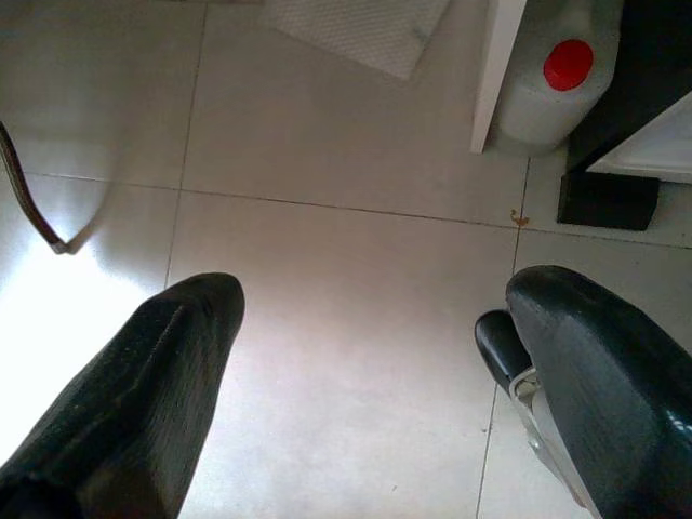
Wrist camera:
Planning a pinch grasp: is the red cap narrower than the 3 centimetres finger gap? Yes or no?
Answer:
no
